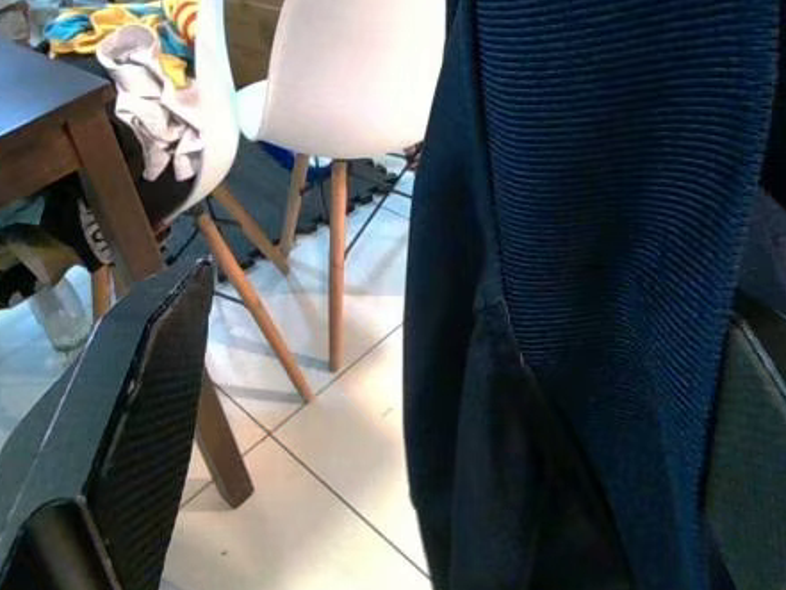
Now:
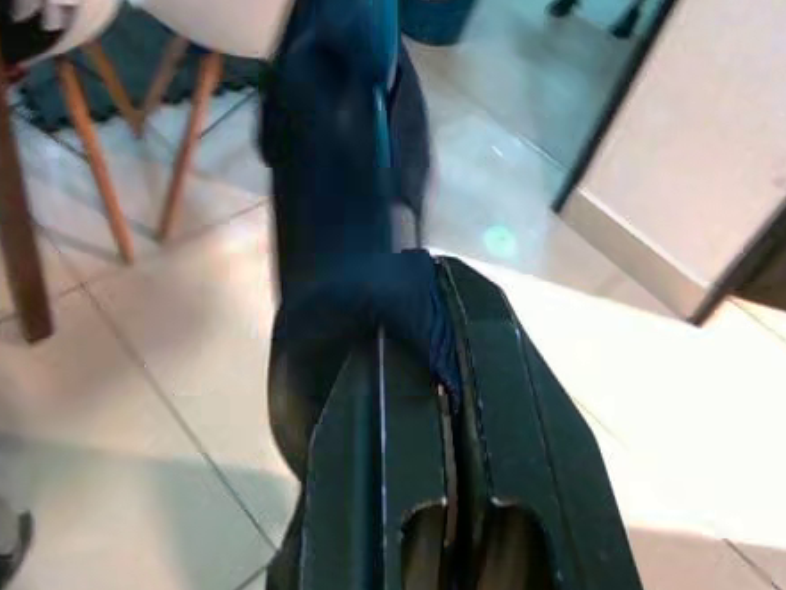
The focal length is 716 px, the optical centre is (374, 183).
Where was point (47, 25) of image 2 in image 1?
[180, 176]
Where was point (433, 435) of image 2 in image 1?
on the gripper
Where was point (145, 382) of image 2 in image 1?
[357, 521]
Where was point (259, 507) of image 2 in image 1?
out of view
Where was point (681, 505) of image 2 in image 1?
out of view
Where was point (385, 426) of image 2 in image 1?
on the gripper
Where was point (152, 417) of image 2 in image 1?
[378, 560]
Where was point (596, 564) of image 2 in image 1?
on the gripper
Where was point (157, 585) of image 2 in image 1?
out of view
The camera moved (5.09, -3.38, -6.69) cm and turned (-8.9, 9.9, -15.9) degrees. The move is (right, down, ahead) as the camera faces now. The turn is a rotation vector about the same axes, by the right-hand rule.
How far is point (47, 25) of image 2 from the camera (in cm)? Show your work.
In image 1: (180, 176)
Lens distortion: small
With the camera's turn undone = (180, 176) rotated by (8.9, -9.9, 15.9) degrees = (62, -15)
Parallax in y = -15 - 25 = -40 px
Pixels from centre = -15 - 183 = -198 px
Depth = (focal length * move down - pixels from centre * move ahead) / parallax = (716 * (-3.38) - (-198) * (-6.69)) / (-40) = (-2420.08 - 1324.62) / (-40) = -3744.7 / (-40) = 93.6 cm
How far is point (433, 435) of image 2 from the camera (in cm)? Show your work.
In image 1: it moves with the camera, so can't triangulate
Estimated depth: about 7.3 cm
